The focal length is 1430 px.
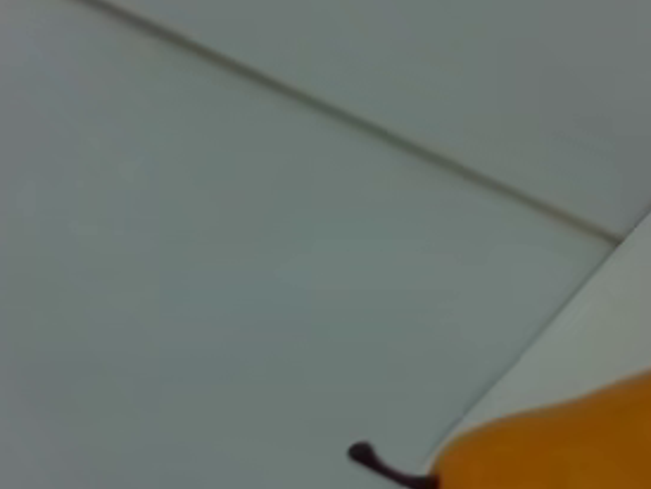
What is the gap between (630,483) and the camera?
0.898 feet

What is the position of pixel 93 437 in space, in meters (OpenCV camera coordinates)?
(-0.086, 0.072, 0.530)

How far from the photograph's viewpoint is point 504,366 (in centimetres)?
49.4

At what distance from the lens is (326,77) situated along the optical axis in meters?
0.415

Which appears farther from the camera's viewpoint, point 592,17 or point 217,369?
point 217,369

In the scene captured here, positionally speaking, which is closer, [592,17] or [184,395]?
[592,17]

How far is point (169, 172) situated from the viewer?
1.448ft

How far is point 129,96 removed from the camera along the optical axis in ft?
1.390

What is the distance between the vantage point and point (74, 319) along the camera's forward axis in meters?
0.487

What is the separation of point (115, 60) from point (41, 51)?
0.069ft

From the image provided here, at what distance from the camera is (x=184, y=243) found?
46.1 centimetres

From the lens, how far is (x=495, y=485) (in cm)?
28.0

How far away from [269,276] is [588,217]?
0.104 metres

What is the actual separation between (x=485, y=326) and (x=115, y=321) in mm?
125

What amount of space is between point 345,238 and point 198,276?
5.2 cm

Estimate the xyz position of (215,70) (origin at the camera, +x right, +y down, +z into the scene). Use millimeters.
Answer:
(-32, -50, 415)

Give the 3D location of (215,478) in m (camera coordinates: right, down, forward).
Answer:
(-0.042, 0.089, 0.542)

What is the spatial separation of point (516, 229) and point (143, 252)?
12.0 centimetres

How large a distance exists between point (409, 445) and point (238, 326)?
85mm

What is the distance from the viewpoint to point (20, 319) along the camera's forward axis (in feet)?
1.602
